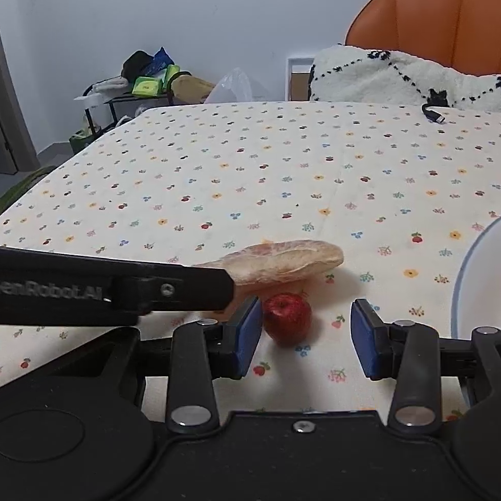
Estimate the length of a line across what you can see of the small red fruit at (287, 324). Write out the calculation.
Physical size ≈ 2.6 cm
Edge pixels: (286, 292), (289, 347)
Size in the image = √((289 − 286)² + (347 − 292)²) = 55 px
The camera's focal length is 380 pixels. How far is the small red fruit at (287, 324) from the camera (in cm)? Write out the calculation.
Distance = focal length × physical size ÷ size in the image = 380 × 2.6 ÷ 55 = 18.0 cm
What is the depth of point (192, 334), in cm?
8.8
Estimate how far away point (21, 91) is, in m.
1.960
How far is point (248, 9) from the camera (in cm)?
150.2
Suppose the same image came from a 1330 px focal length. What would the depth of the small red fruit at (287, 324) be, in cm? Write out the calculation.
Distance = focal length × physical size ÷ size in the image = 1330 × 2.6 ÷ 55 = 62.9 cm
